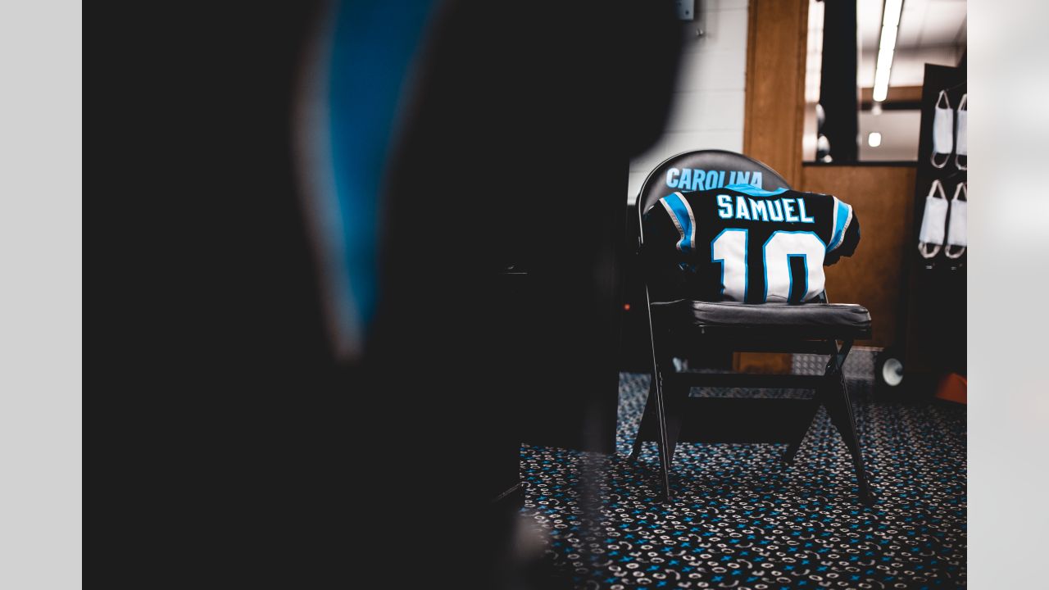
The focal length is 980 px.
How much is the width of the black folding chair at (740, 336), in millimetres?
481 mm
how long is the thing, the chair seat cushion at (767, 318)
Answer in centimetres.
44.5 cm
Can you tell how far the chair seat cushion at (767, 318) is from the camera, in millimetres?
2001 mm
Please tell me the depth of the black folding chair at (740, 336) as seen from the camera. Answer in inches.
79.6 in
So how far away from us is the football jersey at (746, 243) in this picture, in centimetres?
212.7 cm
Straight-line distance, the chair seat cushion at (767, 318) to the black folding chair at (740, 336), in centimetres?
6.7 cm
